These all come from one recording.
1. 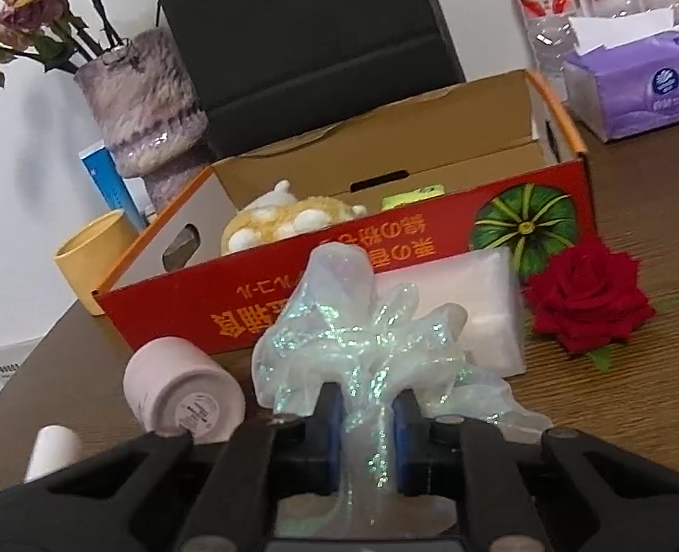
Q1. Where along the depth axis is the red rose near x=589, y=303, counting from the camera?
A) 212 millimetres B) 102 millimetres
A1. A

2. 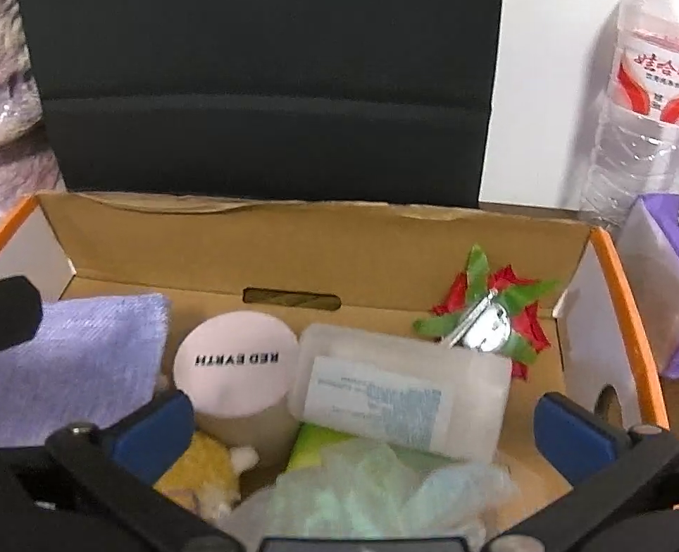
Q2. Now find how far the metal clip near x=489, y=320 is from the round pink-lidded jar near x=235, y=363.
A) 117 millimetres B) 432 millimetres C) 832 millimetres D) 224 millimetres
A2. A

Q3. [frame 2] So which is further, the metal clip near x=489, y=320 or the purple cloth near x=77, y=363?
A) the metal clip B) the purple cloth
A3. A

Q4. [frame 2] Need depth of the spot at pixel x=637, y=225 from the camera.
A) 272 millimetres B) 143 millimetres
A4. A

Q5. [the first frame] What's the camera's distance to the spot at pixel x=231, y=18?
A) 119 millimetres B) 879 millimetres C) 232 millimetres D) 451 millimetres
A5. D

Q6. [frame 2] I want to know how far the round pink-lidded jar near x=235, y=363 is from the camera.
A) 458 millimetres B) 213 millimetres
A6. B

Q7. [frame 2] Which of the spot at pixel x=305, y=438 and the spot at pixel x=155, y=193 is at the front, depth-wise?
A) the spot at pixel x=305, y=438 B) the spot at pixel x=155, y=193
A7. A

